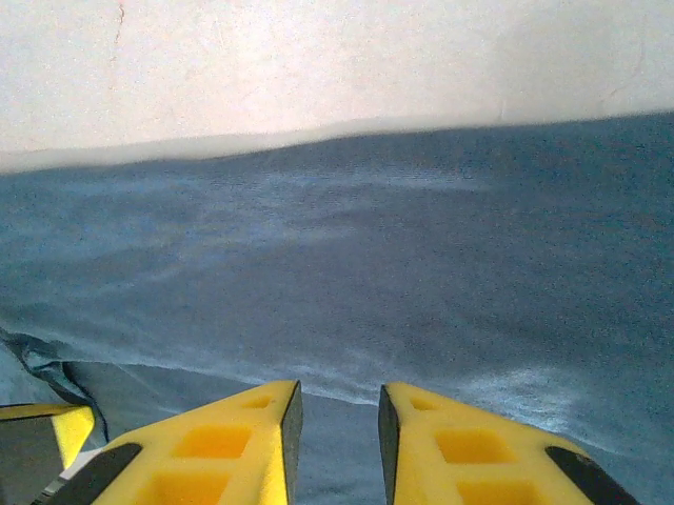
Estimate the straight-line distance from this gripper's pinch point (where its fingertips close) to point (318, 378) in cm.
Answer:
10.1

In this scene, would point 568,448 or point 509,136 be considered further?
point 509,136

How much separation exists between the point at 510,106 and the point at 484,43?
0.74 inches

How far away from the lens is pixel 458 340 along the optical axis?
0.153 metres

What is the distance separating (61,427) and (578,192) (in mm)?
306

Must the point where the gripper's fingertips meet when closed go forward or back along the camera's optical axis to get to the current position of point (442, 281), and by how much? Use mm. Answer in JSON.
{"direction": "forward", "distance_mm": 53}

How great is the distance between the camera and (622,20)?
101 mm

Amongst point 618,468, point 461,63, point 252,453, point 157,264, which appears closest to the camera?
point 252,453

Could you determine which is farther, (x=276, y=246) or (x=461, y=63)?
(x=276, y=246)

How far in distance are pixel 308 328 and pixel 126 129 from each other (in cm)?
11.8

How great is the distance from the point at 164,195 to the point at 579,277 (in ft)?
0.545

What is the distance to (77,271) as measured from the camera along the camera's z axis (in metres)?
0.231

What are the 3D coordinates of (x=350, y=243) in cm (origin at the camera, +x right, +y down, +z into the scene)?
(0.6, -0.3, 15.6)

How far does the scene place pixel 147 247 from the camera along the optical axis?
20.3 centimetres

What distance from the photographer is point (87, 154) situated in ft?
0.646

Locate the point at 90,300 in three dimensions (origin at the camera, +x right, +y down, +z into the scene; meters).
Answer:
(-0.139, 0.027, 0.232)

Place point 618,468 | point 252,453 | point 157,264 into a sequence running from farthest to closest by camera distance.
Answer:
point 157,264, point 618,468, point 252,453

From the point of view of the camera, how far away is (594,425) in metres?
0.144

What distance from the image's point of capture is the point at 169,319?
213 mm

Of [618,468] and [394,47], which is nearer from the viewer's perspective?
[394,47]

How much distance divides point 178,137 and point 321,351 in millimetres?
110

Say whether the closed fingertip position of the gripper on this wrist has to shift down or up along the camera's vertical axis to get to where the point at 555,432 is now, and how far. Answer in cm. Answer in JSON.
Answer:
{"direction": "down", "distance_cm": 3.2}

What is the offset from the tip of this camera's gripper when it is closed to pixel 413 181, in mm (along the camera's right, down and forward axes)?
(25, -57, 44)

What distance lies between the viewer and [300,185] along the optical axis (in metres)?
0.155

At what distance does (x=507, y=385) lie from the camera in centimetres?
15.1

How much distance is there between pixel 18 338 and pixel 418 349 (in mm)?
262

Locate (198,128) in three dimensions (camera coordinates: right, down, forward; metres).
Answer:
(-0.055, -0.050, 0.165)
